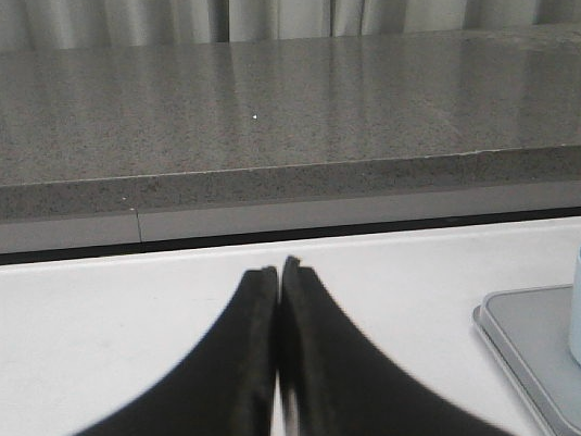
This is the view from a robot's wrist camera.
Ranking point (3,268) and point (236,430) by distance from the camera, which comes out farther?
Point (3,268).
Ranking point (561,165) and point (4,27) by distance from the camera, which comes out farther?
Point (4,27).
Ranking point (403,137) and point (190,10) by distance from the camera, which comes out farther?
Point (190,10).
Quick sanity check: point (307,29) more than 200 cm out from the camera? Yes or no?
No.
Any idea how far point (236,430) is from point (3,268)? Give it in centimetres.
Approx. 58.5 cm.
